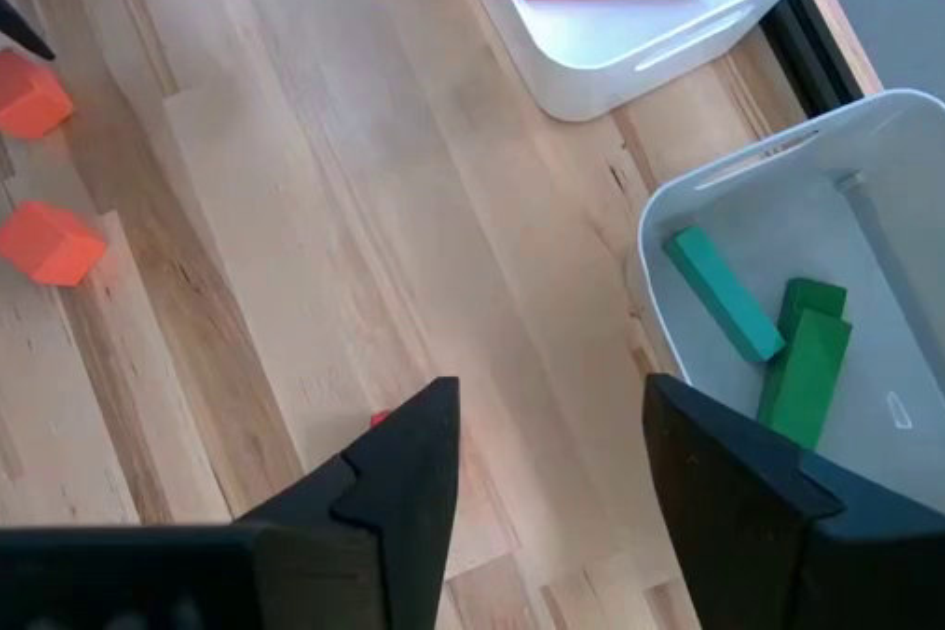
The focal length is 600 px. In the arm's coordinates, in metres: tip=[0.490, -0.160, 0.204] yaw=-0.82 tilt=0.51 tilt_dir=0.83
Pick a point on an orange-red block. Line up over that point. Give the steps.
Orange-red block: at (45, 239)
Going straight down, the gripper lands at: (541, 389)
Gap right in the image ~ -0.245 m
Gap up in the image ~ 0.073 m
Image right, in the arm's axes = (cos(yaw), sin(yaw)) = (cos(-0.82), sin(-0.82)) = (0.682, -0.731)
Image up, in the arm's axes = (-sin(yaw), cos(yaw)) = (0.731, 0.682)
Move = gap right * image right + gap up * image up = -0.245 * (0.682, -0.731) + 0.073 * (0.731, 0.682) = (-0.114, 0.229) m
Goal = tip + move = (0.490, -0.160) + (-0.114, 0.229) = (0.376, 0.069) m
Distance to move = sqrt((-0.114)**2 + 0.229**2) = 0.256 m
Lined up already (within 0.02 m)? 0.256 >= 0.02, so no
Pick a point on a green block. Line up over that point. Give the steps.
Green block: at (690, 250)
Going straight down, the gripper lands at: (541, 389)
Gap right in the image ~ 0.072 m
Gap up in the image ~ 0.067 m
Image right, in the arm's axes = (cos(yaw), sin(yaw)) = (cos(-0.82), sin(-0.82)) = (0.682, -0.731)
Image up, in the arm's axes = (-sin(yaw), cos(yaw)) = (0.731, 0.682)
Move = gap right * image right + gap up * image up = 0.072 * (0.682, -0.731) + 0.067 * (0.731, 0.682) = (0.098, -0.007) m
Goal = tip + move = (0.490, -0.160) + (0.098, -0.007) = (0.588, -0.167) m
Distance to move = sqrt(0.098**2 + (-0.007)**2) = 0.098 m
Lined up already (within 0.02 m)? 0.098 >= 0.02, so no
